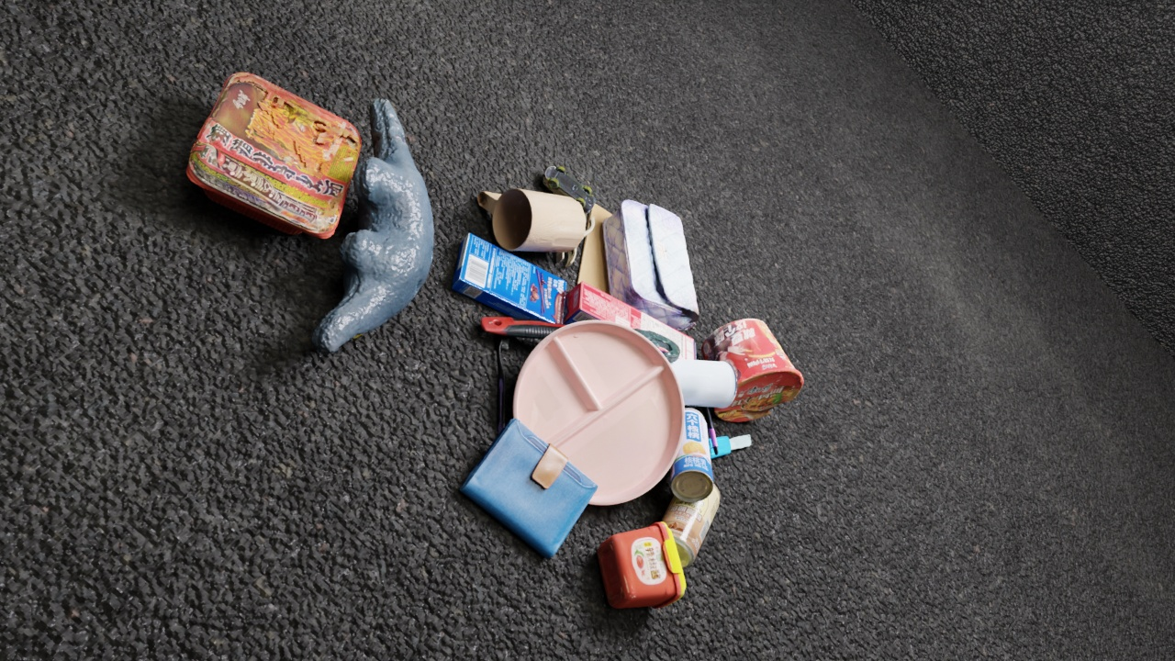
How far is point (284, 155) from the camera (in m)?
0.916
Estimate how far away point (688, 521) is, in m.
1.049
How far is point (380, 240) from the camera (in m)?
0.932
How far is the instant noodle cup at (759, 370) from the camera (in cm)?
125.9
